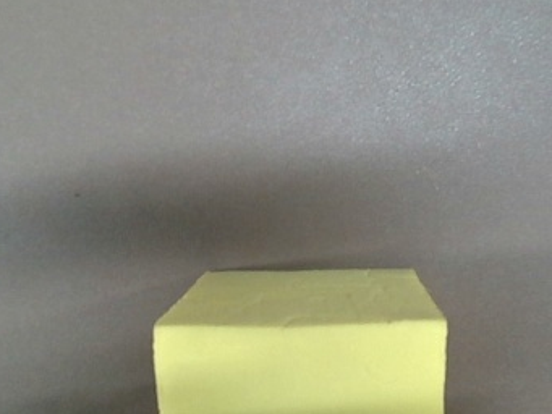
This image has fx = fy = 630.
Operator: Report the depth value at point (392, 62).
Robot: Maybe 18.1 cm.
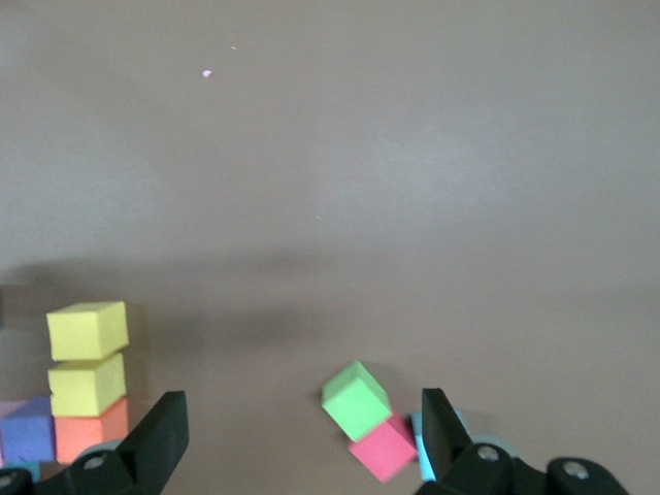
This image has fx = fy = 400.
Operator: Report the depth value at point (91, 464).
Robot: Maybe 10.1 cm.
